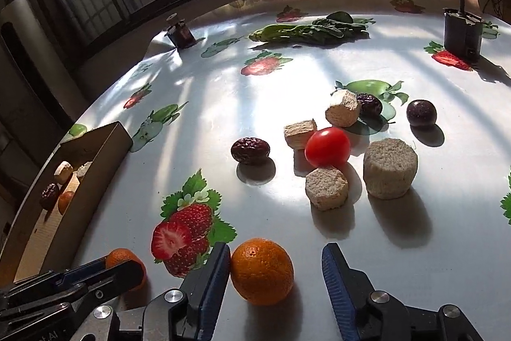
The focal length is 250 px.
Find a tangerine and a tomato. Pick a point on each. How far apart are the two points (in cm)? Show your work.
Tangerine: pixel (261, 267), depth ≈ 11.1 cm
Tomato: pixel (329, 145), depth ≈ 16.0 cm
Offset across the image ≈ 7.6 cm
Depth offset = 16.0 − 11.1 = 4.9 cm
Total distance = √(offset across the image² + depth offset²) = √(7.6² + 4.9²) = 9.0 cm
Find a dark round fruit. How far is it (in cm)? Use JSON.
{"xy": [421, 112], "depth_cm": 16.5}
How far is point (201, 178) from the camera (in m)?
0.21
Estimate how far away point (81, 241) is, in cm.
20.5
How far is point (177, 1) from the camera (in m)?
1.01
